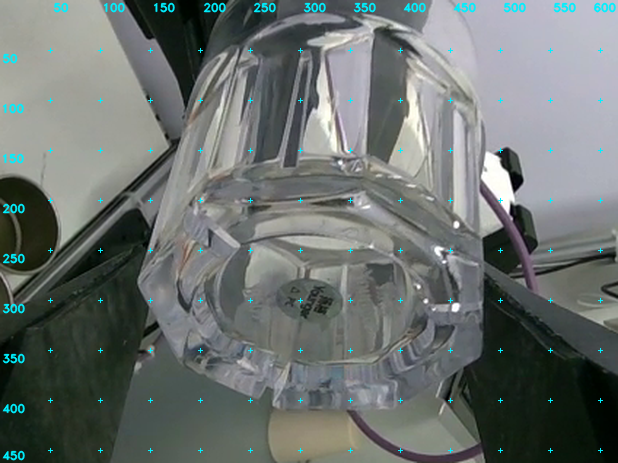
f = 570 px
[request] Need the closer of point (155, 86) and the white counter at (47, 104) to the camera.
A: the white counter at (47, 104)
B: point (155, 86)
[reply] A
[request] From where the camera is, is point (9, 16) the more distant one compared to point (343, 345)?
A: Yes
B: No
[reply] A
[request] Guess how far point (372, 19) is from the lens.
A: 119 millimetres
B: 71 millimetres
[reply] A
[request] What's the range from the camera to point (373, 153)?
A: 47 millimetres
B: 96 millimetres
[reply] B
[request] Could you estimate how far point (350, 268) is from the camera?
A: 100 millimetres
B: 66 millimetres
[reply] A
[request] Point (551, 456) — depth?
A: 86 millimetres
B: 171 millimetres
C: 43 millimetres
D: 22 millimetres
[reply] A
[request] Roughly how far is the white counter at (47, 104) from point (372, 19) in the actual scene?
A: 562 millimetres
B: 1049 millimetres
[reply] A
